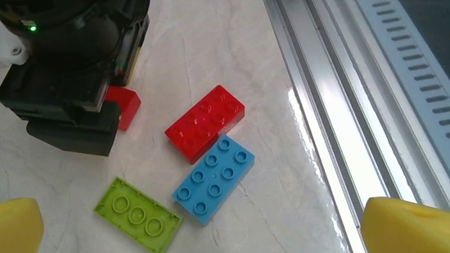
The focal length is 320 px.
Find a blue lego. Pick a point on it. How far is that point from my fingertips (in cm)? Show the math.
Where the fingertips would meet: pixel (201, 216), depth ~ 9.3 cm
Blue lego: pixel (209, 183), depth ~ 24.0 cm
Ahead = object depth - fingertip depth = 24.0 - 9.3 = 14.7 cm
Right of the fingertips ~ 0.7 cm
Down from the fingertips ~ 3.2 cm
Distance = sqrt(ahead**2 + right**2 + down**2) = sqrt(14.7**2 + 0.7**2 + 3.2**2) = 15.1 cm
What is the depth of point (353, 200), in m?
0.24
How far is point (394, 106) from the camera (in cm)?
27.2
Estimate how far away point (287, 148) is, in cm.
26.5
